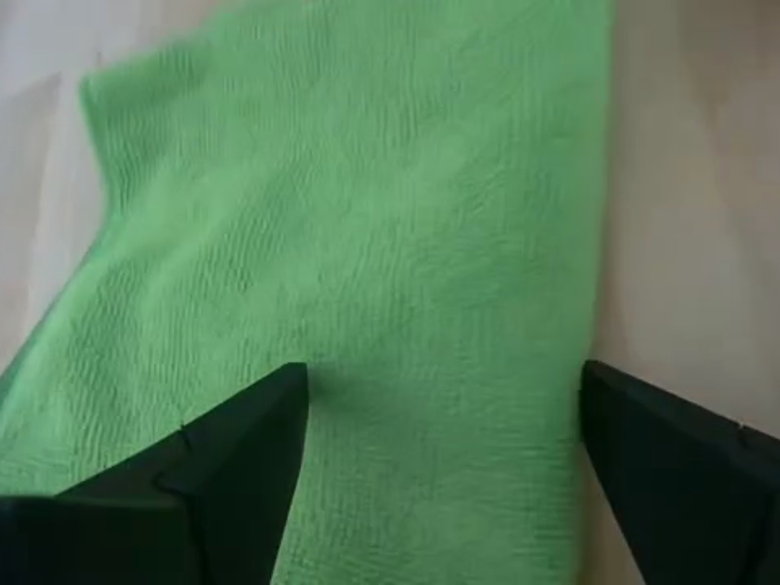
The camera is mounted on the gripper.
Input: The cloth seen at [361, 244] sideways from the fingers: how far in mm? Return JSON. Use signs: + is right.
Output: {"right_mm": -19}
Input: Determine the axial distance between the fingertips and the cloth seen at [361, 244]. (Unit: mm) Return JSON.
Output: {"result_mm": 34}
Input: Looking at this wrist-camera photo, should the end effector go up or down to be pointed right at the cloth seen at [361, 244]? Return JSON.
Output: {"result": "up"}
